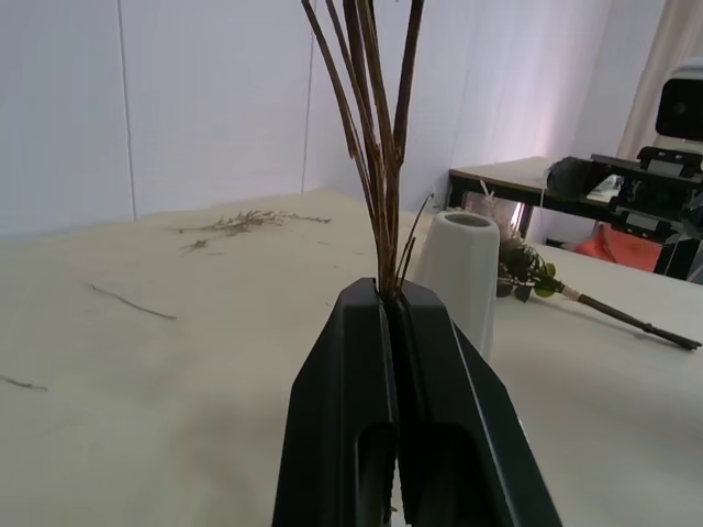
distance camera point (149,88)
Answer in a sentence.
Its depth is about 0.644 metres.
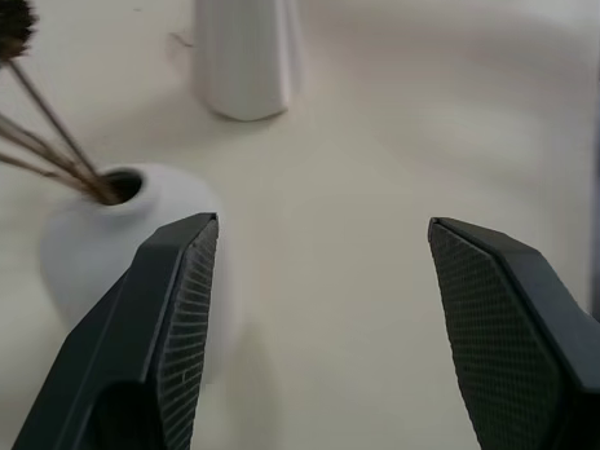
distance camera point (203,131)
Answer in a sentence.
Its depth is about 0.333 metres.
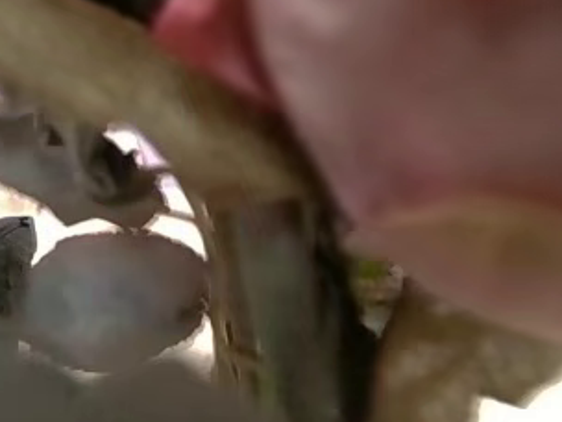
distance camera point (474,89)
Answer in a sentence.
Its depth is about 0.054 metres.
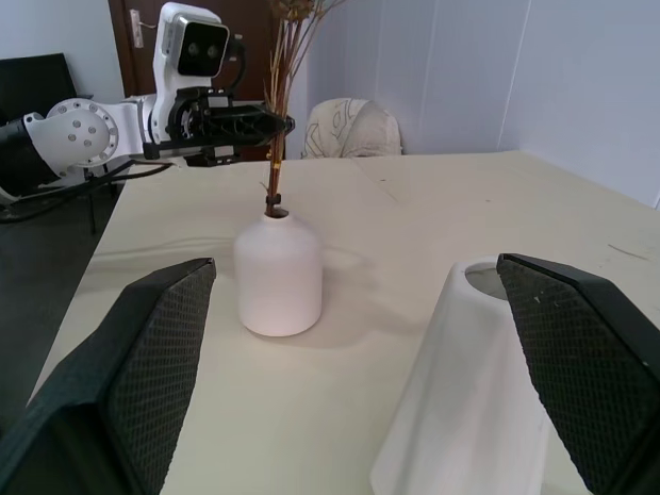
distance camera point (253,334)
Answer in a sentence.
Its depth is about 0.363 metres.
